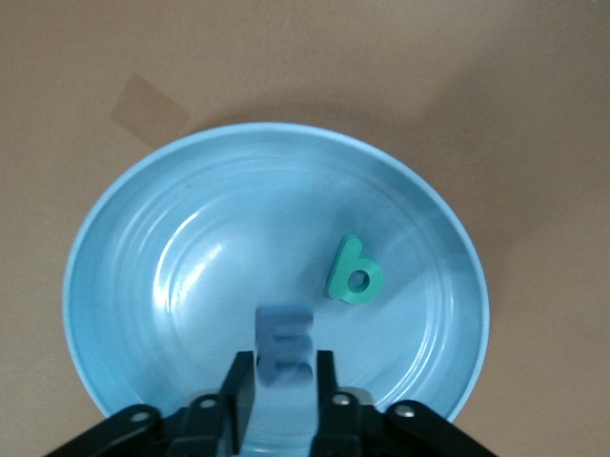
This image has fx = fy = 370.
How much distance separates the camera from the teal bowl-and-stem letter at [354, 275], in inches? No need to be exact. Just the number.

7

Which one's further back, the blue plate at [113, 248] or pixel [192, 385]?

pixel [192, 385]

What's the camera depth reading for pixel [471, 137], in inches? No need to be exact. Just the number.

7

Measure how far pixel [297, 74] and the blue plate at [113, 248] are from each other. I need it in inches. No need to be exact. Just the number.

5

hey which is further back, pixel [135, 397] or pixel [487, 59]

pixel [135, 397]

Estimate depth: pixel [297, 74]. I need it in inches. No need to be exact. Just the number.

6

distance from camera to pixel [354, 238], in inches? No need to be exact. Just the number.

7

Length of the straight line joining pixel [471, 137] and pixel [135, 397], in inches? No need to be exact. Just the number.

8

